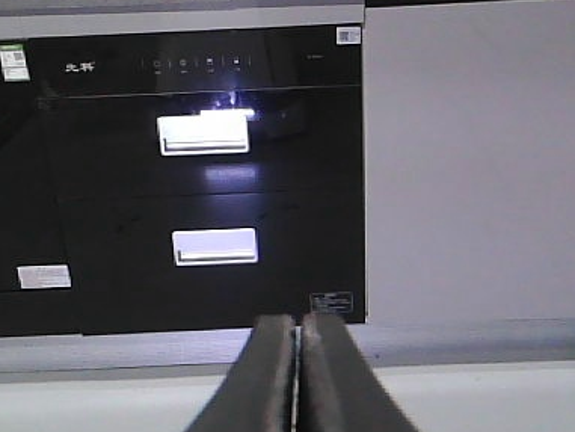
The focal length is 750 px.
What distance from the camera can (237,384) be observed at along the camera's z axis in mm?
102

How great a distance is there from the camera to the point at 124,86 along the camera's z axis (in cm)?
134.2

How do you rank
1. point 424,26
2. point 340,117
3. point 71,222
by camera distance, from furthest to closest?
point 71,222 → point 340,117 → point 424,26

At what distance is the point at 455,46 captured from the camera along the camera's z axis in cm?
128.8

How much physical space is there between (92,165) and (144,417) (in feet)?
1.68

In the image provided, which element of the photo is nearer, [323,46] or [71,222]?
[323,46]

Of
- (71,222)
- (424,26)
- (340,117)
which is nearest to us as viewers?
(424,26)

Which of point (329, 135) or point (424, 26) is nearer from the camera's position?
point (424, 26)

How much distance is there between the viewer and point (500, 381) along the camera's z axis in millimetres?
1542

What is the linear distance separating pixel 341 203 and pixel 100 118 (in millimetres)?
477

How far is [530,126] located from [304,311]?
582 mm

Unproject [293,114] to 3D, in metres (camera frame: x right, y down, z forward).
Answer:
(0.011, -0.186, 1.360)

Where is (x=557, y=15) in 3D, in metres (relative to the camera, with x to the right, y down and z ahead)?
(0.458, -0.340, 1.259)

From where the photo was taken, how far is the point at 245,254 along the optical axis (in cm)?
149.9

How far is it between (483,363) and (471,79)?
626 mm

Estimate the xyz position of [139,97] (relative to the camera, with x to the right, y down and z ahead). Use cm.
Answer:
(-26.6, -21.4, 135.0)

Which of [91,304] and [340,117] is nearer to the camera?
[340,117]

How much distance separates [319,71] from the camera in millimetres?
1322

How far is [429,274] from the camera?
1507 millimetres

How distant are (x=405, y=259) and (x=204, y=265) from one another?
15.78 inches

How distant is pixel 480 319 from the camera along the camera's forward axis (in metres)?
1.56

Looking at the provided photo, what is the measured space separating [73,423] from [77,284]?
0.893 ft

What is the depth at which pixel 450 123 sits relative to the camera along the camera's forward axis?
1.35 m
